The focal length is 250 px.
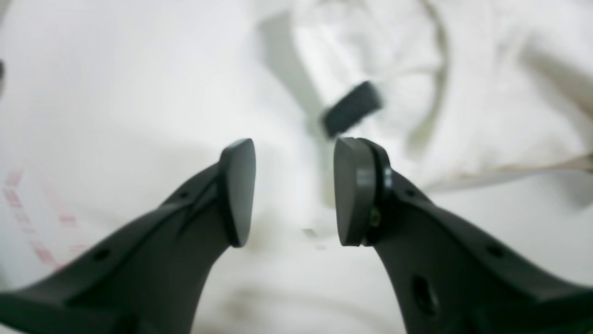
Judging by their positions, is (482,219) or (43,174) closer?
(482,219)

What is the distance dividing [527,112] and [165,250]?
0.730 ft

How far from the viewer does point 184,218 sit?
7.5 centimetres

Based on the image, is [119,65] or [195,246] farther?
[119,65]

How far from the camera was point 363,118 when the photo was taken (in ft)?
0.609

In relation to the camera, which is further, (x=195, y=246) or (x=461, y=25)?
(x=461, y=25)

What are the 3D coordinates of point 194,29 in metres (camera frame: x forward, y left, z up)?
(0.238, 0.102, 0.133)

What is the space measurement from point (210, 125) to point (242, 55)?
7.3 cm

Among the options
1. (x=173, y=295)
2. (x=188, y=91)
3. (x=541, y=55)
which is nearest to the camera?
(x=173, y=295)

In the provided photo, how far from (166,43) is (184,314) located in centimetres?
26.2

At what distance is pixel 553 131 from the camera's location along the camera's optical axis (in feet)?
0.541

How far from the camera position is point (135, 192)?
0.287m

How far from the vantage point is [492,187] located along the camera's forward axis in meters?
0.176

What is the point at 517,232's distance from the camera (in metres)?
0.174

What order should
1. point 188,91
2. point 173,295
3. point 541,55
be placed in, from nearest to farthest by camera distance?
point 173,295, point 541,55, point 188,91

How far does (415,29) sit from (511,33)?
0.060 m

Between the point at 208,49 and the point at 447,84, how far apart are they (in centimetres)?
20.6

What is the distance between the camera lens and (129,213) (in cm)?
29.4

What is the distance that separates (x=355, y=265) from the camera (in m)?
0.208

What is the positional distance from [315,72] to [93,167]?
293 millimetres

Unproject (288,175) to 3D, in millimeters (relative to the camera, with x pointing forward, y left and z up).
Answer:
(221, 11, -5)

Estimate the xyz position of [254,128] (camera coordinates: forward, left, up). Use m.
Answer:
(0.229, 0.043, 0.037)

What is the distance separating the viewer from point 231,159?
9.1 centimetres
